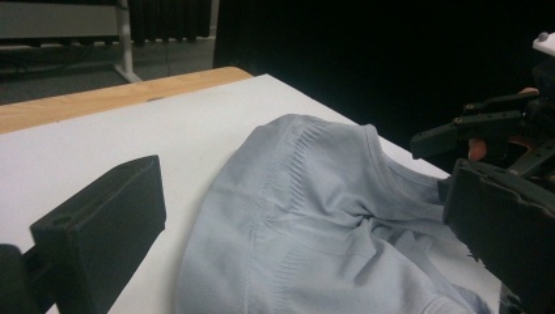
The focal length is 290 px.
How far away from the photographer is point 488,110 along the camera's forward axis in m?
0.253

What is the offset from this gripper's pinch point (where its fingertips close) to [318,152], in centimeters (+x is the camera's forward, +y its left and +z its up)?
(21.7, -3.8, 0.8)

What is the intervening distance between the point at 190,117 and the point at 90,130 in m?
0.128

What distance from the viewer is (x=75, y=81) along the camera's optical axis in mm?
1539

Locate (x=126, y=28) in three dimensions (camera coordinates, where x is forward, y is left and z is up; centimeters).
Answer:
(153.4, 82.2, 70.5)

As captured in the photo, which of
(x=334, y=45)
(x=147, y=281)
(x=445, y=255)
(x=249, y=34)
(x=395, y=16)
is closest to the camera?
(x=147, y=281)

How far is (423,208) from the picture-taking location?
1.049ft

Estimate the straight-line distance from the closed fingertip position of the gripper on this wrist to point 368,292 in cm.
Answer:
19.0

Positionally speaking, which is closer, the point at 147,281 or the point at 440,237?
the point at 147,281

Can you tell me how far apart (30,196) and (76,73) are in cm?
170.7

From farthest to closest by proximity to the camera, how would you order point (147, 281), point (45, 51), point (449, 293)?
point (45, 51) > point (449, 293) > point (147, 281)

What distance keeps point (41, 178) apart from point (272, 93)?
0.385 metres

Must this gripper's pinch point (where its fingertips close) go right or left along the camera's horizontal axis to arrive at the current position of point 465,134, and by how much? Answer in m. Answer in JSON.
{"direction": "right", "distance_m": 0.159}

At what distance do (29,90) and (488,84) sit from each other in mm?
1865

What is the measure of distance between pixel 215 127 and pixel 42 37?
150.3 centimetres

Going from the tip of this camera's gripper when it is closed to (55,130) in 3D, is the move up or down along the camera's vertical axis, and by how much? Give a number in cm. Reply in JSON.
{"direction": "up", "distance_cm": 3.5}

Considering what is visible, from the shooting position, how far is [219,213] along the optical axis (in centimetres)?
26.5

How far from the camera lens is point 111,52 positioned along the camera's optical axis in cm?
191.8

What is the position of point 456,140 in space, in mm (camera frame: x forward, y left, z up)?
(258, -163, 16)

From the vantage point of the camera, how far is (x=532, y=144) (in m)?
0.237

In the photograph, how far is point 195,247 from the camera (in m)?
0.233

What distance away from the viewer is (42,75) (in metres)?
1.518

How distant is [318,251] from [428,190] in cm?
14.9

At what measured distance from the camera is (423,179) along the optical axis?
328 mm

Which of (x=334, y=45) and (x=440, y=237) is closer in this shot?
(x=440, y=237)

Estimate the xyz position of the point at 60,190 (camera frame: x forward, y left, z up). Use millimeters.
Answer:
(270, 208, -31)

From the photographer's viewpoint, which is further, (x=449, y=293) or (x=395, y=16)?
(x=395, y=16)
